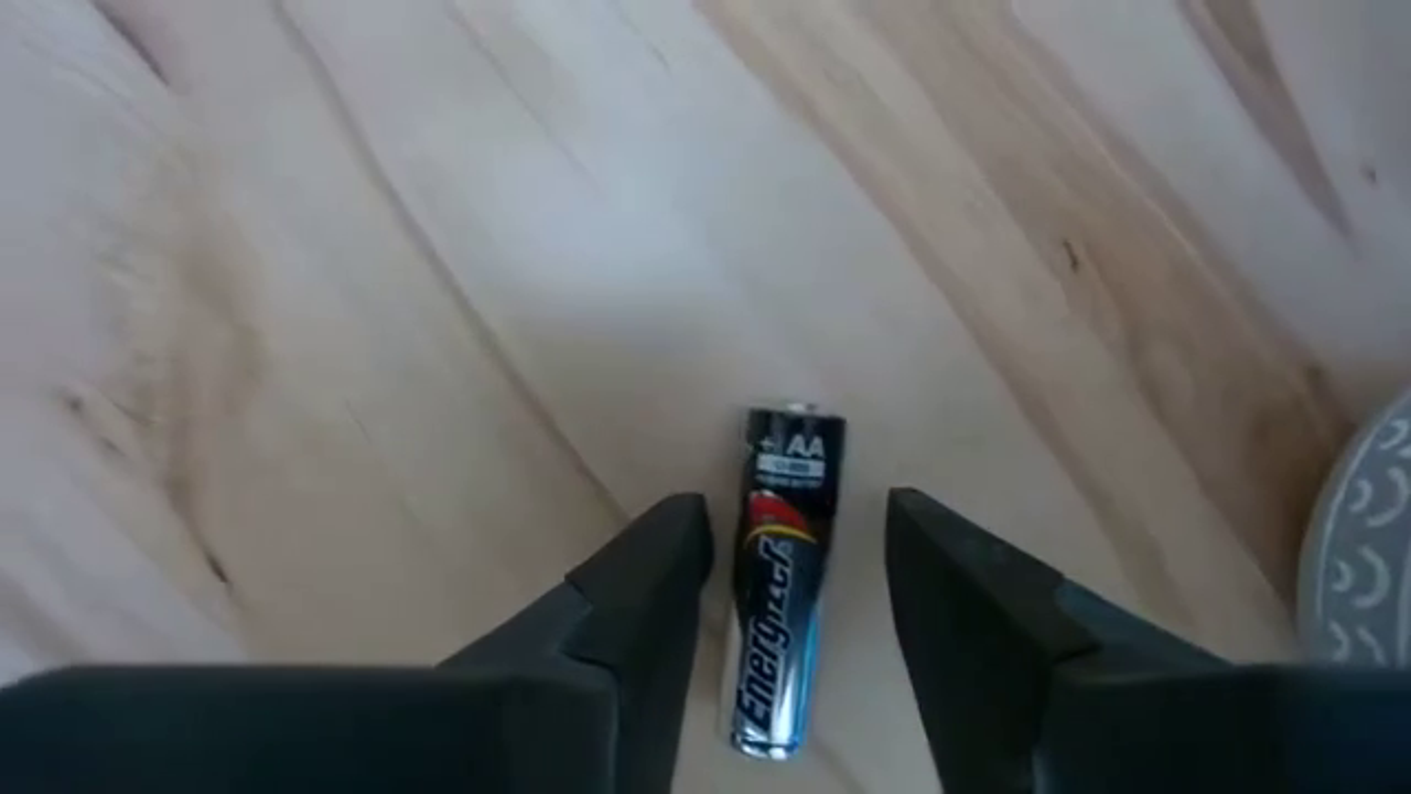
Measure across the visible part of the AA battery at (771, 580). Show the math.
Real size: about 1.2 cm
Endpoints: (733, 577), (823, 585)
Size in pixels = sqrt((823 - 733)^2 + (585 - 577)^2) = 90 px
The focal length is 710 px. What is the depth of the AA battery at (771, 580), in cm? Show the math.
Depth = focal length * real size / size in pixels = 710 * 1.2 / 90 = 9.5 cm
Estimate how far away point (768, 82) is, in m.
0.094
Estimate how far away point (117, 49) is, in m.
0.083
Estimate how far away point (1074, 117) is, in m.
0.101
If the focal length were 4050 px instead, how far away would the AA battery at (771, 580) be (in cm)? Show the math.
Depth = focal length * real size / size in pixels = 4050 * 1.2 / 90 = 54.0 cm
